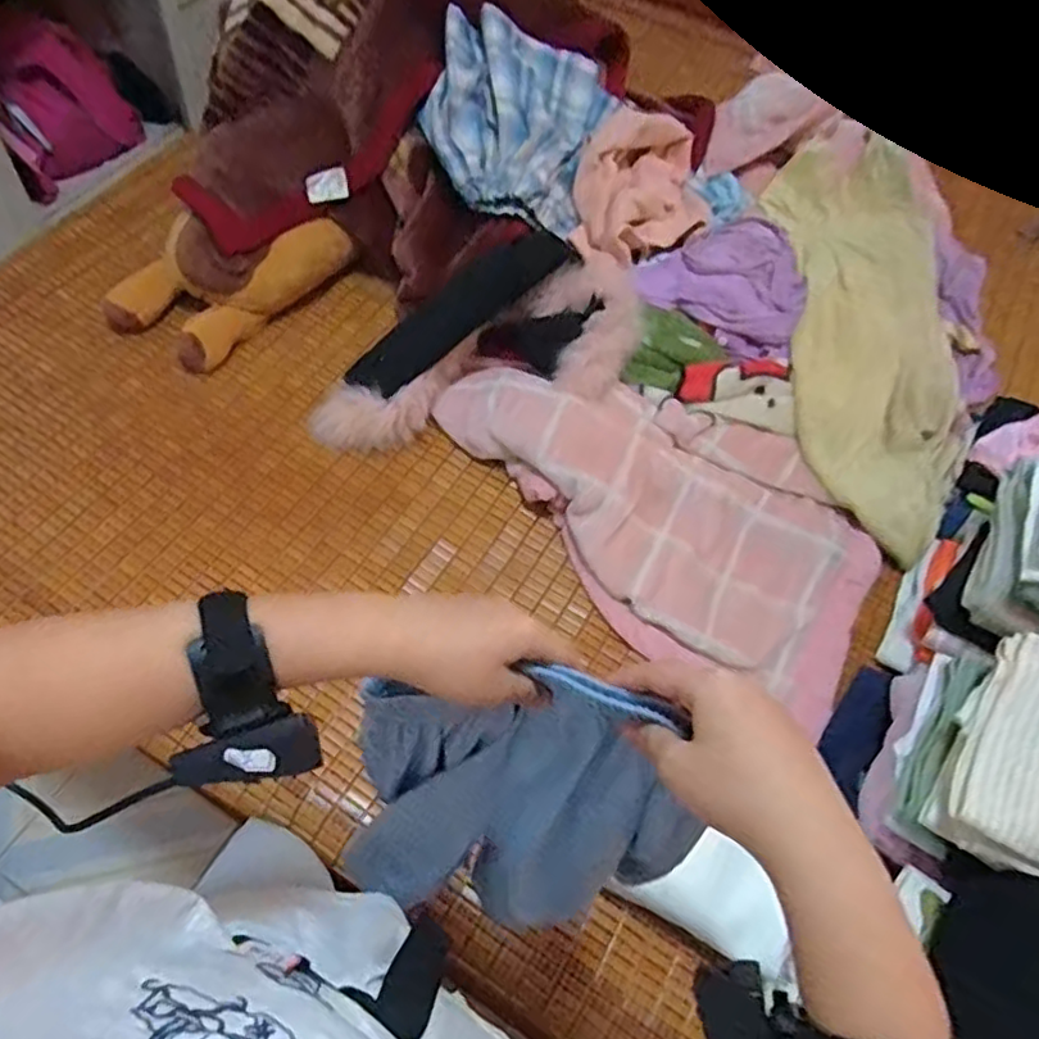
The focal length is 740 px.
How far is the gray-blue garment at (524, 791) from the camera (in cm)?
51.6
